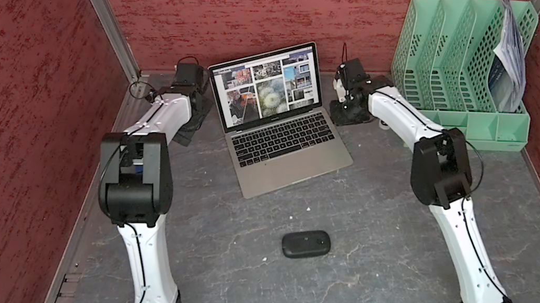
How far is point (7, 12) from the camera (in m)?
0.724
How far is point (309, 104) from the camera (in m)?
1.123
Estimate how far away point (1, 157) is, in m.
0.713
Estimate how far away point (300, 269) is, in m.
0.847
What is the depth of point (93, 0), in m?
1.020
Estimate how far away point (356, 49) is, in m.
1.198
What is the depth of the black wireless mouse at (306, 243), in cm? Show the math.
Physical span ≈ 11.3 cm
Edges: (282, 243), (331, 243)
Span in the image = 331 − 282 = 49 px
Focal length ≈ 380 px
Depth = focal length × physical span ÷ span in the image = 380 × 11.3 ÷ 49 = 87.6 cm
